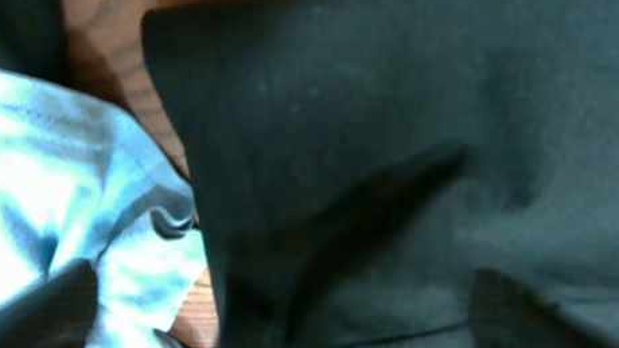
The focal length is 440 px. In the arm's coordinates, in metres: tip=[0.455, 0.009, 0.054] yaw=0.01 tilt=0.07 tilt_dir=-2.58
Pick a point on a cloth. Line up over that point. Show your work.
Cloth: pixel (20, 182)
Where the gripper would land: (294, 156)
Gap right in the image: about -0.080 m
Gap up in the image: about 0.000 m
Image right, in the arm's axes = (cos(yaw), sin(yaw)) = (cos(0.01), sin(0.01)) = (1.000, 0.010)
Image up, in the arm's axes = (-sin(yaw), cos(yaw)) = (-0.010, 1.000)
Move = gap right * image right + gap up * image up = -0.080 * (1.000, 0.010) + 0.000 * (-0.010, 1.000) = (-0.080, -0.001) m
New position = tip + move = (0.455, 0.009) + (-0.080, -0.001) = (0.375, 0.008) m
Distance to move = sqrt((-0.080)^2 + (-0.001)^2) = 0.080 m
Already lined up (within 0.02 m)? 0.080 >= 0.02, so no
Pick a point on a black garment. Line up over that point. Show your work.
Black garment: pixel (444, 118)
Where the gripper would land: (294, 156)
Gap right in the image: about 0.046 m
Gap up in the image: about 0.014 m
Image right, in the arm's axes = (cos(yaw), sin(yaw)) = (cos(0.01), sin(0.01)) = (1.000, 0.010)
Image up, in the arm's axes = (-sin(yaw), cos(yaw)) = (-0.010, 1.000)
Move = gap right * image right + gap up * image up = 0.046 * (1.000, 0.010) + 0.014 * (-0.010, 1.000) = (0.046, 0.014) m
New position = tip + move = (0.455, 0.009) + (0.046, 0.014) = (0.501, 0.023) m
Distance to move = sqrt(0.046^2 + 0.014^2) = 0.048 m
Already lined up (within 0.02 m)? 0.048 >= 0.02, so no
